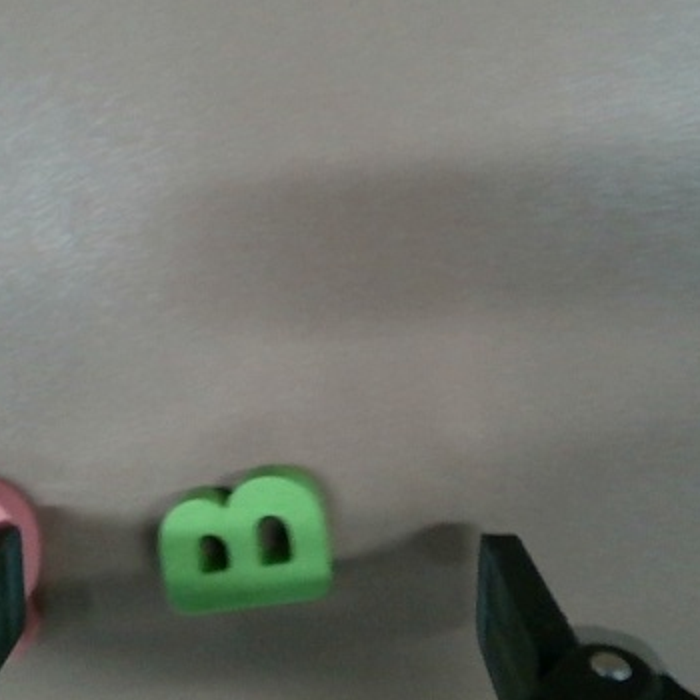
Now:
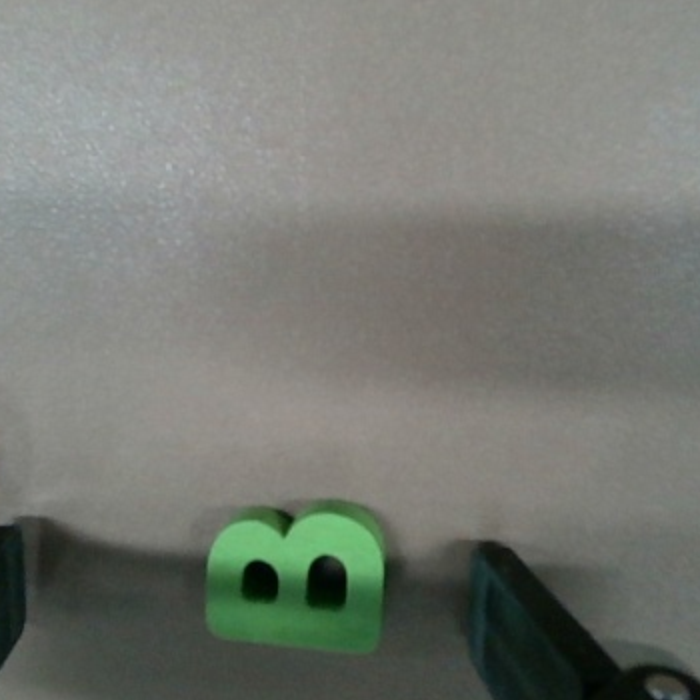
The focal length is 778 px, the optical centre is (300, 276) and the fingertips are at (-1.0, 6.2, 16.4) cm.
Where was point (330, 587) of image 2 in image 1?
[276, 544]
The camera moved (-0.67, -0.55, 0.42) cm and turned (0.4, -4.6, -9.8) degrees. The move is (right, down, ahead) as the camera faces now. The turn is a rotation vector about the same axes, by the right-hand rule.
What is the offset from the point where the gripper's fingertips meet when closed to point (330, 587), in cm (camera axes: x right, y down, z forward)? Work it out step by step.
In image 1: (276, 544)
Lens distortion: small
With the camera's turn undone = (276, 544) rotated by (-0.4, 4.6, 9.8) degrees = (292, 547)
Disparity in y = 547 - 587 = -40 px
Pixels from centre = 547 - 276 = 271 px
Depth = (focal length · move down - pixels from centre · move ahead) / disparity = (778 · (-0.55) - 271 · 0.42) / (-40) = (-427.9 - 113.82) / (-40) = -541.72 / (-40) = 13.5 cm
Right of the camera = (x - centre x) · depth / focal length = (330 - 300) · 13.5 / 778 = 0.5 cm
Down from the camera = (y - centre y) · depth / focal length = (587 - 276) · 13.5 / 778 = 5.4 cm
Offset = (right, down, depth) - fingertips = (0.5, 5.4, 13.5) - (-1.0, 6.2, 16.4) = (1.5, -0.8, -2.9) cm
Between the fingers? maybe
